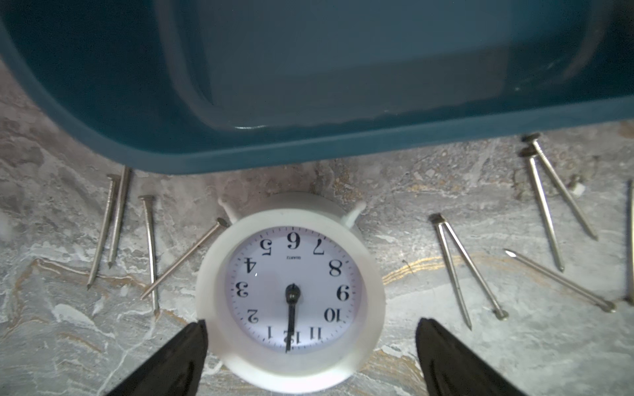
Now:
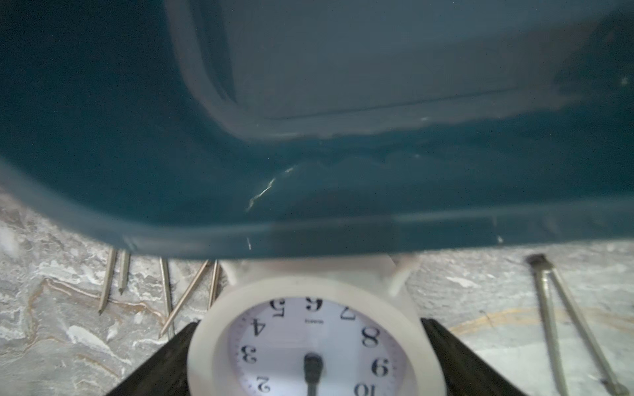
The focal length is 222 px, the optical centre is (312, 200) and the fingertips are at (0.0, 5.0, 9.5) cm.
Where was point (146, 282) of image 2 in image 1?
[133, 256]
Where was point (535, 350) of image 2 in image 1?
[444, 290]
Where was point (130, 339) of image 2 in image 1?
[116, 312]
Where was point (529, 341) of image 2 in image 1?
[439, 283]
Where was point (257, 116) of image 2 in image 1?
[229, 114]
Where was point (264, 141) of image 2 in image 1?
[235, 133]
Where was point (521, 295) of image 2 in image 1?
[429, 246]
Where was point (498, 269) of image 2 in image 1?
[411, 227]
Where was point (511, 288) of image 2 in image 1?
[422, 241]
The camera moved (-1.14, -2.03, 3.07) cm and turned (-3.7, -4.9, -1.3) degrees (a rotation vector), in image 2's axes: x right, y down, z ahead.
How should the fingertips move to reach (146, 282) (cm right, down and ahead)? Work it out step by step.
In image 1: (133, 256)
Lens distortion: small
Corrected for the turn = (133, 256) rotated by (3.7, 4.9, 1.3) degrees = (163, 235)
Shift in y = 235 - 282 = -47 px
Pixels from centre = 235 - 200 = 35 px
Depth = (focal length · move down - pixels from centre · move ahead) / shift = (222 · (-2.03) - 35 · 3.07) / (-47) = (-450.66 - 107.45) / (-47) = -558.11 / (-47) = 11.9 cm
Right of the camera ≈ -8.9 cm
Down from the camera ≈ 4.1 cm
Offset = (right, down, depth) - fingertips = (-8.9, 4.1, 11.9) - (0.0, 5.0, 9.5) = (-8.9, -0.9, 2.4) cm
If I closed now, would that point be between the fingertips? no
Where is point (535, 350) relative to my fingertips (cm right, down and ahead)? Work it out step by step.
In image 1: (444, 290)
Lens distortion: small
Corrected for the turn = (444, 290) rotated by (3.7, 4.9, 1.3) degrees = (465, 281)
Shift in x = 465 - 535 = -70 px
Pixels from centre = 465 - 312 = 153 px
Depth = (focal length · move right - pixels from centre · move ahead) / shift = (222 · (-1.14) - 153 · 3.07) / (-70) = (-253.08 - 469.71) / (-70) = -722.79 / (-70) = 10.3 cm
Right of the camera ≈ 10.4 cm
Down from the camera ≈ 6.5 cm
Offset = (right, down, depth) - fingertips = (10.4, 6.5, 10.3) - (0.0, 5.0, 9.5) = (10.4, 1.5, 0.8) cm
If I closed now, would that point be between the fingertips? no
